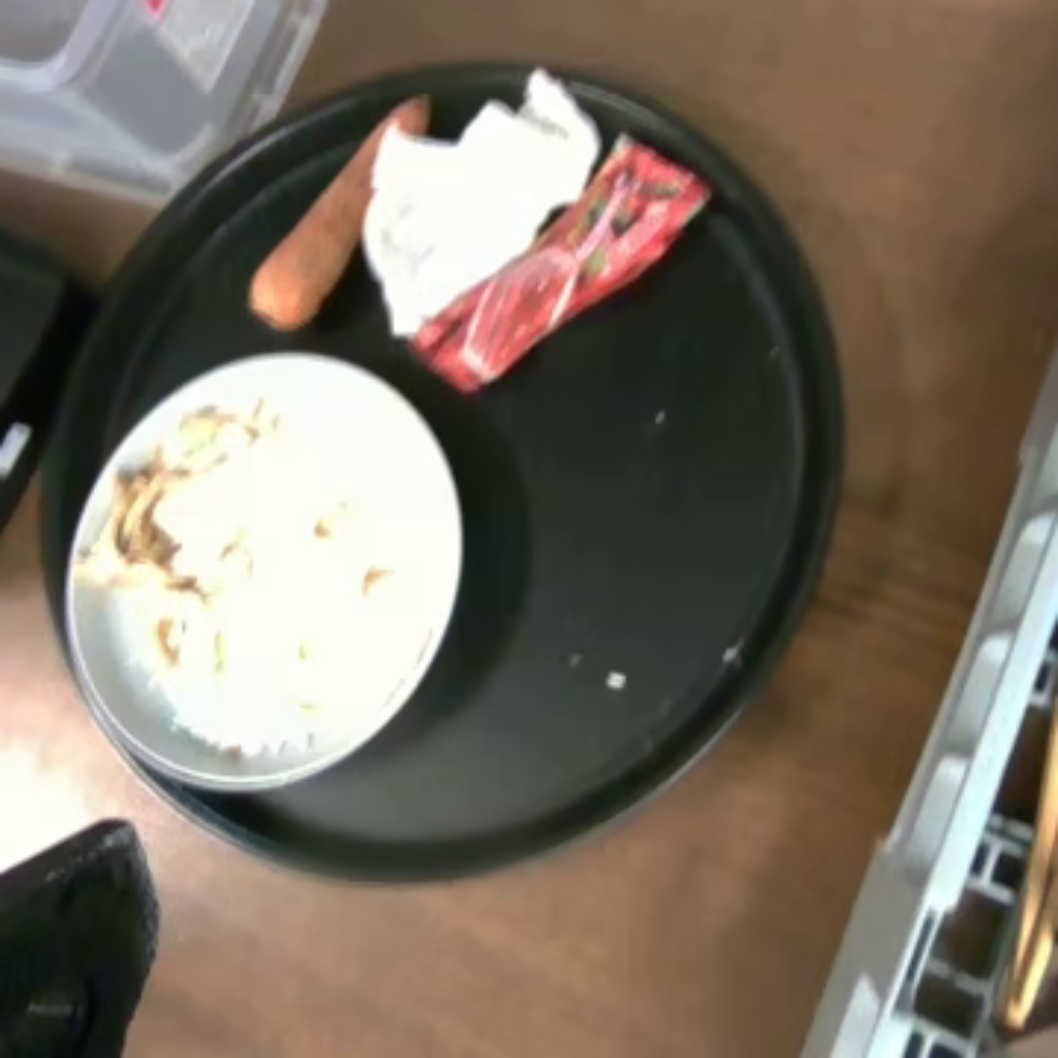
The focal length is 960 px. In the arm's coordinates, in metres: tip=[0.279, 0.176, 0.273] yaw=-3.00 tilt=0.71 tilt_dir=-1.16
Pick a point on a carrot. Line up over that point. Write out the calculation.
Carrot: pixel (301, 268)
Spot straight below the gripper: (760, 799)
Gap right in the image ≈ -0.198 m
Gap up in the image ≈ 0.229 m
Image right, in the arm's axes = (cos(yaw), sin(yaw)) = (cos(-3.00), sin(-3.00)) = (-0.990, -0.141)
Image up, in the arm's axes = (-sin(yaw), cos(yaw)) = (0.141, -0.990)
Move = gap right × image right + gap up × image up = -0.198 × (-0.990, -0.141) + 0.229 × (0.141, -0.990) = (0.228, -0.199) m
New position = tip + move = (0.279, 0.176) + (0.228, -0.199) = (0.507, -0.023) m
Distance to move = √(0.228² + (-0.199)²) = 0.303 m
Already lined up (within 0.02 m)? 0.303 ≥ 0.02, so no
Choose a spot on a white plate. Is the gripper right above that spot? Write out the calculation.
White plate: pixel (333, 401)
Spot straight below the gripper: (760, 799)
Gap right in the image ≈ -0.185 m
Gap up in the image ≈ 0.170 m
Image right, in the arm's axes = (cos(yaw), sin(yaw)) = (cos(-3.00), sin(-3.00)) = (-0.990, -0.141)
Image up, in the arm's axes = (-sin(yaw), cos(yaw)) = (0.141, -0.990)
Move = gap right × image right + gap up × image up = -0.185 × (-0.990, -0.141) + 0.170 × (0.141, -0.990) = (0.207, -0.142) m
New position = tip + move = (0.279, 0.176) + (0.207, -0.142) = (0.486, 0.034) m
Distance to move = √(0.207² + (-0.142)²) = 0.251 m
Lined up (within 0.02 m)? 0.251 ≥ 0.02, so no
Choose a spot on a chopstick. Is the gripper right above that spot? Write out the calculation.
Chopstick: pixel (1033, 941)
Spot straight below the gripper: (760, 799)
Gap right in the image ≈ 0.089 m
Gap up in the image ≈ -0.044 m
Image right, in the arm's axes = (cos(yaw), sin(yaw)) = (cos(-3.00), sin(-3.00)) = (-0.990, -0.141)
Image up, in the arm's axes = (-sin(yaw), cos(yaw)) = (0.141, -0.990)
Move = gap right × image right + gap up × image up = 0.089 × (-0.990, -0.141) + (-0.044) × (0.141, -0.990) = (-0.094, 0.031) m
New position = tip + move = (0.279, 0.176) + (-0.094, 0.031) = (0.185, 0.207) m
Distance to move = √((-0.094)² + 0.031²) = 0.099 m
Lined up (within 0.02 m)? 0.099 ≥ 0.02, so no
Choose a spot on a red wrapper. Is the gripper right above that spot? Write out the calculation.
Red wrapper: pixel (615, 230)
Spot straight below the gripper: (760, 799)
Gap right in the image ≈ -0.056 m
Gap up in the image ≈ 0.241 m
Image right, in the arm's axes = (cos(yaw), sin(yaw)) = (cos(-3.00), sin(-3.00)) = (-0.990, -0.141)
Image up, in the arm's axes = (-sin(yaw), cos(yaw)) = (0.141, -0.990)
Move = gap right × image right + gap up × image up = -0.056 × (-0.990, -0.141) + 0.241 × (0.141, -0.990) = (0.089, -0.231) m
New position = tip + move = (0.279, 0.176) + (0.089, -0.231) = (0.368, -0.055) m
Distance to move = √(0.089² + (-0.231)²) = 0.248 m
Lined up (within 0.02 m)? 0.248 ≥ 0.02, so no
